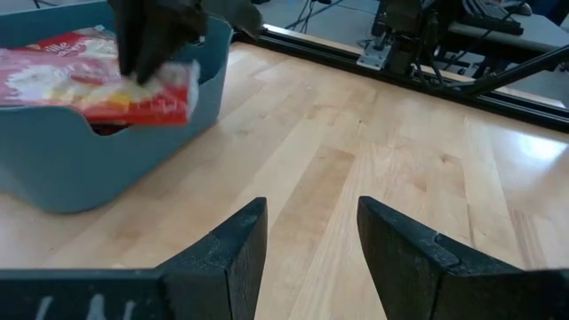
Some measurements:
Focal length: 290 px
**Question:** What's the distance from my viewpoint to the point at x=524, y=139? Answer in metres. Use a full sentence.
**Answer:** The z-distance from the camera to the point at x=524, y=139 is 0.49 m.

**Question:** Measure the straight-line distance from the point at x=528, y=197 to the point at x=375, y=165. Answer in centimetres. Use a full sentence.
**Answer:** The distance of the point at x=528, y=197 from the point at x=375, y=165 is about 20 cm.

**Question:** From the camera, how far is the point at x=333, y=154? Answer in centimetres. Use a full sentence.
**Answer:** The z-distance from the camera to the point at x=333, y=154 is 38 cm.

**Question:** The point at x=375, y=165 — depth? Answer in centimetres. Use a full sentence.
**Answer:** The range from the camera to the point at x=375, y=165 is 38 cm.

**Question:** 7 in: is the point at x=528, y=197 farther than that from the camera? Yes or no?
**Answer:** yes

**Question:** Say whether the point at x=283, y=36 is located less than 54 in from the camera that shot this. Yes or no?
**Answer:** yes

